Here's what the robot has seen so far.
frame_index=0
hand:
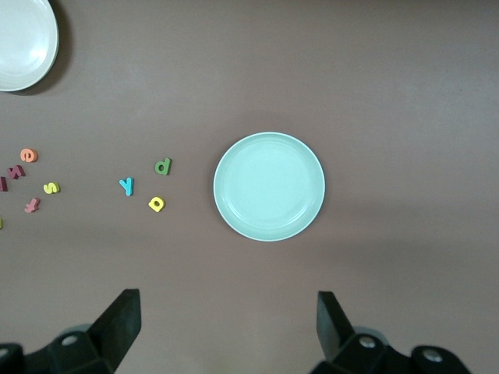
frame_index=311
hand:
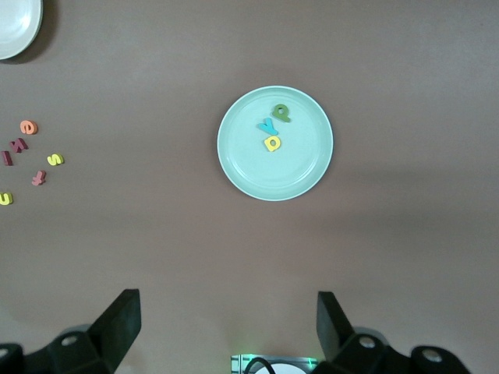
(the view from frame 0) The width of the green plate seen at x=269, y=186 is 20.1 centimetres.
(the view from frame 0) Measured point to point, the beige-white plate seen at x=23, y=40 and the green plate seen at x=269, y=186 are 50.7 centimetres apart.
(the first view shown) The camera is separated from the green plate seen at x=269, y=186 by 56.0 centimetres.
